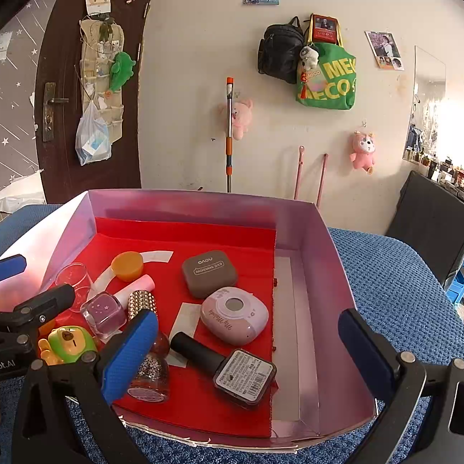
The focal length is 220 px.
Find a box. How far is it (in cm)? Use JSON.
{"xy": [318, 250], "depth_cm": 20.0}
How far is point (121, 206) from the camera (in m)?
0.258
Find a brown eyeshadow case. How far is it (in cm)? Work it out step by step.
Location: (209, 273)
Opposite edges: (186, 283), (231, 263)
Span in pixels = sqrt((231 - 186)^2 + (283 - 263)^2) = 49 px
True span ≈ 4.7 cm
Distance from the camera = focal length * true span / span in pixels = 220 * 4.7 / 49 = 21.1 cm
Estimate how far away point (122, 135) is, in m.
1.040
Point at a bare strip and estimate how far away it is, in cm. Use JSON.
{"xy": [293, 321], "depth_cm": 18.6}
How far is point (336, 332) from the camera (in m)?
0.129
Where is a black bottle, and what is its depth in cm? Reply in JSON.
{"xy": [227, 368], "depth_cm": 12.5}
